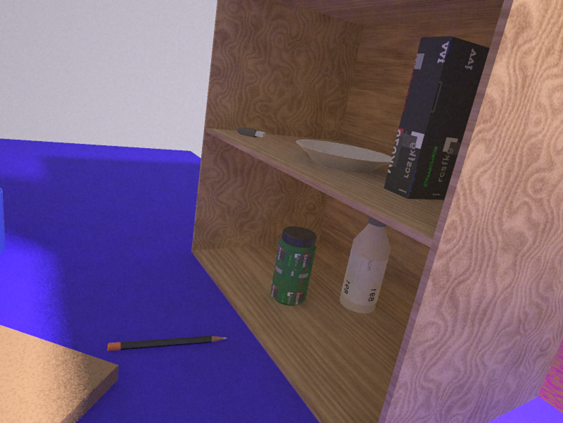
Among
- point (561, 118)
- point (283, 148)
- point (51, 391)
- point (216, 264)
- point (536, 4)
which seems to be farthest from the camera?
point (216, 264)

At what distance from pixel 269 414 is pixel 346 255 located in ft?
1.538

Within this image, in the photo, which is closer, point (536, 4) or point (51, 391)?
point (536, 4)

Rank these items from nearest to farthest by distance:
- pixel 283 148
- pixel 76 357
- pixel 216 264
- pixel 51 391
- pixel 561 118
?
pixel 561 118 → pixel 51 391 → pixel 76 357 → pixel 283 148 → pixel 216 264

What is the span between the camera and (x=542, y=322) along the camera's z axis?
45.1cm

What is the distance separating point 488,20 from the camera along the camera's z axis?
57.8 cm

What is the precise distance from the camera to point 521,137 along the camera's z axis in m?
0.303

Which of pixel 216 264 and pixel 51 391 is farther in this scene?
pixel 216 264

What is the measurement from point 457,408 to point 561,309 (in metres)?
0.182

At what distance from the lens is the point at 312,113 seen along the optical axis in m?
0.810

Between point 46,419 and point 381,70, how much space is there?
2.398 ft

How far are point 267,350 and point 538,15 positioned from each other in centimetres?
45.5

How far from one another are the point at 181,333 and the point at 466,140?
430mm

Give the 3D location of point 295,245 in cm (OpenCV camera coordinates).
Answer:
(2.1, 5.2, 60.5)

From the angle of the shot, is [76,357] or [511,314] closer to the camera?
[511,314]

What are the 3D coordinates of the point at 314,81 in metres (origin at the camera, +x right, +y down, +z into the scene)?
(0.067, -0.259, 0.787)

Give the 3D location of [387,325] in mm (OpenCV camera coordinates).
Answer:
(169, 182, 632)

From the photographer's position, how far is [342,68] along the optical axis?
0.809 m

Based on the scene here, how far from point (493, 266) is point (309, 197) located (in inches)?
21.65

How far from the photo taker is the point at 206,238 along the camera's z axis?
2.576 ft

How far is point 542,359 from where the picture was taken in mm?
493

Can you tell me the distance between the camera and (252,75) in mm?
718

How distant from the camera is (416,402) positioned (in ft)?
1.198
